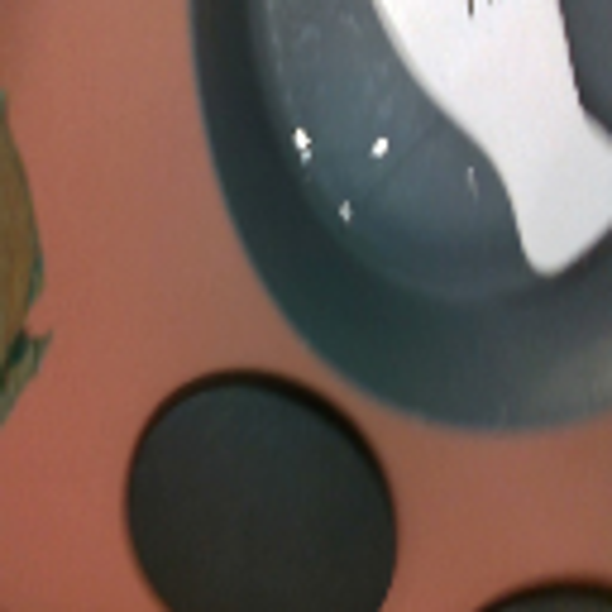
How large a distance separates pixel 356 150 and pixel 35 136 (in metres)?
0.093

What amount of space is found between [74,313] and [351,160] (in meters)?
0.095

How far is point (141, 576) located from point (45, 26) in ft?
0.464

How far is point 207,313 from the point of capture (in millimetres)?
188

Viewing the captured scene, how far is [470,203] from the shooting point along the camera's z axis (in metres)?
0.172

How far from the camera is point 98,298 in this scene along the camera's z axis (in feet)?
0.611

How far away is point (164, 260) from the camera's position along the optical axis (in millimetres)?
183

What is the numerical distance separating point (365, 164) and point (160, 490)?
0.109m

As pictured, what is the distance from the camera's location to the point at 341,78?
16.4cm

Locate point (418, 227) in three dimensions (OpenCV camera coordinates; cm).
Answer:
(3.4, -1.9, 17.4)

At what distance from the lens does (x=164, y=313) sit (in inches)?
7.41

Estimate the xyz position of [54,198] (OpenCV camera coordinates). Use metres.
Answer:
(-0.075, -0.025, 0.176)

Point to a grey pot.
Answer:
(360, 265)

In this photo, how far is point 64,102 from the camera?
0.169m

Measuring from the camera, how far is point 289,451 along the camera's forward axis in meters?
0.200
